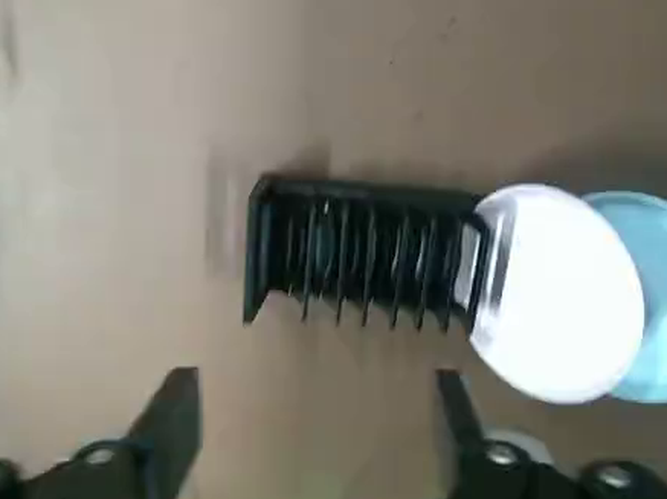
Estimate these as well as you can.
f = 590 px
**Question:** Fingertips to the round white plate at pixel column 560, row 309, what's the distance? Round it.
**Answer:** About 17 inches from the round white plate at pixel column 560, row 309.

